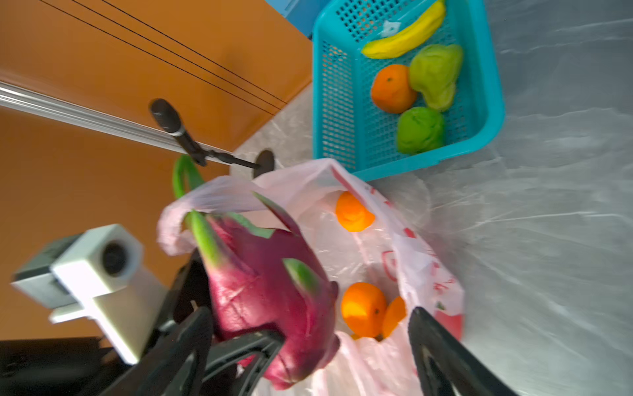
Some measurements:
The orange fruit @ (394, 96) sits 37cm from the gripper's fingertips.
The planar move that aligns the end effector with the green fruit @ (420, 122) is 16cm right and 3cm up.
The teal basket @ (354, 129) lies to the gripper's right.
The side of the gripper that the magenta dragon fruit @ (271, 287) is on is the left.
From where the picture was taken, the teal basket is about 46cm away.
